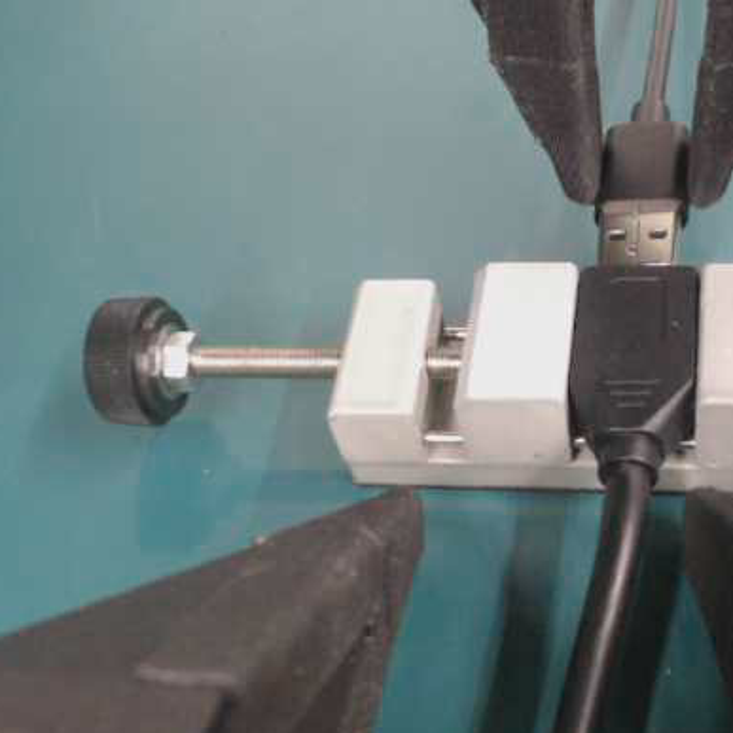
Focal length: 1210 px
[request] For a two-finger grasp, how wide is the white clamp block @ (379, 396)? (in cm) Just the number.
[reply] 1.3
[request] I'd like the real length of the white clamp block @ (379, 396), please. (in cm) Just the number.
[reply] 2.7
